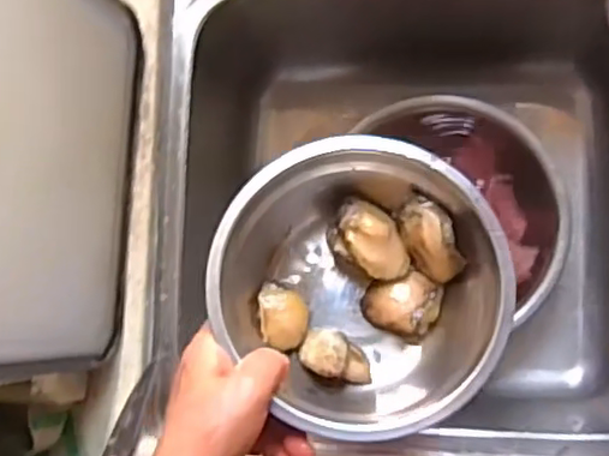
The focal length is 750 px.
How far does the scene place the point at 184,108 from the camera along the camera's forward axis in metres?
0.62

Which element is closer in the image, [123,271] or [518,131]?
[123,271]

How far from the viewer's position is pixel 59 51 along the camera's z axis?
1.587ft

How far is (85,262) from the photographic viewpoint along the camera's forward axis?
1.729 feet

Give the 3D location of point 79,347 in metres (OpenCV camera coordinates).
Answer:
(-0.156, 0.083, 0.522)

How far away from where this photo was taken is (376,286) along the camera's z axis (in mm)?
489

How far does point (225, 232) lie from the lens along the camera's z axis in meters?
0.46

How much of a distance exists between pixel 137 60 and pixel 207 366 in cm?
27.5

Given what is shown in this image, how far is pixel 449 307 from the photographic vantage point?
0.48 m

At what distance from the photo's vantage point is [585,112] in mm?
730

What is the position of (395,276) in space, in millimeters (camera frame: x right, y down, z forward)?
(58, 31, 483)

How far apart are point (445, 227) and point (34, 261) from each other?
0.26m

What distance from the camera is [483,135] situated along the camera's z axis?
2.304 ft

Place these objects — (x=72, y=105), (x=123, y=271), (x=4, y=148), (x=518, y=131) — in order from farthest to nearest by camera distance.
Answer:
1. (x=518, y=131)
2. (x=123, y=271)
3. (x=72, y=105)
4. (x=4, y=148)

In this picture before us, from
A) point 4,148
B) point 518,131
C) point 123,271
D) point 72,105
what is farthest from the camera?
point 518,131

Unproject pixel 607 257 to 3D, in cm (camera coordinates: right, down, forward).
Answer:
(28.3, 2.8, 71.2)

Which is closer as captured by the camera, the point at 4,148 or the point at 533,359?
the point at 4,148

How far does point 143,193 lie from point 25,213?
129 mm

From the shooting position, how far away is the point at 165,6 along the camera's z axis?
60.8cm

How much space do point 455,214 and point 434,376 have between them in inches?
3.99

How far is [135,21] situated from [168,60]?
0.163ft

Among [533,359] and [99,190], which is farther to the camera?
[533,359]

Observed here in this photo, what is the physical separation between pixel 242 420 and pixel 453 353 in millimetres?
147
